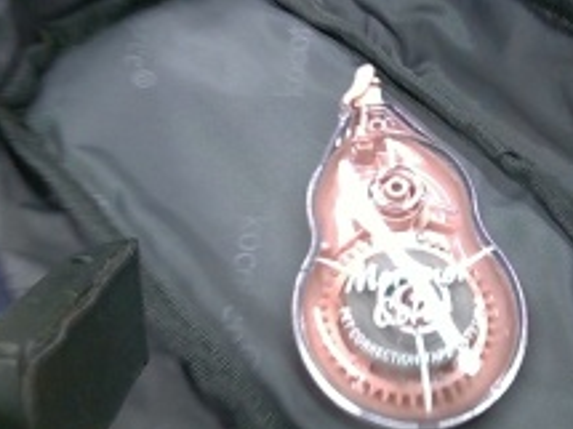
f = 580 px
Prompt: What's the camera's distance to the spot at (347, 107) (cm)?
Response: 16.7 centimeters

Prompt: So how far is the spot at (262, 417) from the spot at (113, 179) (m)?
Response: 0.075 meters

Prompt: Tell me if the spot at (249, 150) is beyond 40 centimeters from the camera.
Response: Nope

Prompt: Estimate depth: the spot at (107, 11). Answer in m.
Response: 0.183 meters

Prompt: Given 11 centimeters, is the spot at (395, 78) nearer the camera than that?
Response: Nope

